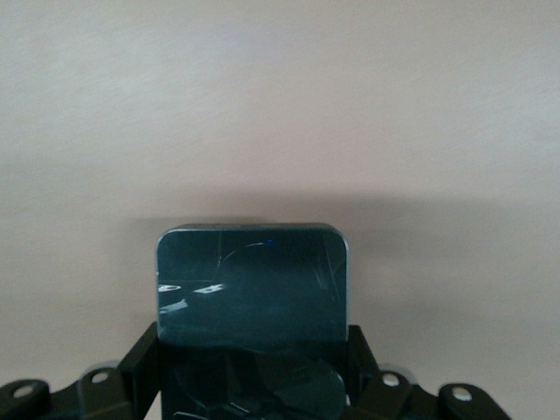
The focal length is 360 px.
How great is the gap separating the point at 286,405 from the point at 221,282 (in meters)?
0.054

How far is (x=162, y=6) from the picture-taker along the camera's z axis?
0.161 metres

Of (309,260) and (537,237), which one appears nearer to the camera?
(309,260)

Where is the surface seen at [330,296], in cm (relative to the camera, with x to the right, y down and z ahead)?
(1.9, 3.3, 13.4)

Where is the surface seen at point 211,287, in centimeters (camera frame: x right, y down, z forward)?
(-2.6, 2.9, 13.5)

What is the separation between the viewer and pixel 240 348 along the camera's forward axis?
0.136 m

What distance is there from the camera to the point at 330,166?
177 mm

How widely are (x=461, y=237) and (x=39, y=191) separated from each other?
0.215m

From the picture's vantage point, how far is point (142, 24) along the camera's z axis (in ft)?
0.530

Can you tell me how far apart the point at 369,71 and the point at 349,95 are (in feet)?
0.050

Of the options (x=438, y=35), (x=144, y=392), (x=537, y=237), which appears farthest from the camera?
(x=537, y=237)

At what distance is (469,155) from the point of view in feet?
0.592

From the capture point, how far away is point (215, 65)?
16.6 cm

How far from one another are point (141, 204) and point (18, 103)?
72mm

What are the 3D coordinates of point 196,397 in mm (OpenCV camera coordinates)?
(-32, 73, 137)

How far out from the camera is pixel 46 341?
18.2cm

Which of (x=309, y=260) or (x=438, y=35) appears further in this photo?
(x=438, y=35)

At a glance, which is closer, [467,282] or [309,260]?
[309,260]

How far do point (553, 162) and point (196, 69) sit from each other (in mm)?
188

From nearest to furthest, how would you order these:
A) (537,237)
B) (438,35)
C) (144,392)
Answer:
(144,392)
(438,35)
(537,237)

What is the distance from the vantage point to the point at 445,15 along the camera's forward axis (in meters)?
0.168

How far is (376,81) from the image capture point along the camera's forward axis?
17.2 cm

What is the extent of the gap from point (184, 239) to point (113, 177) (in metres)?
0.064
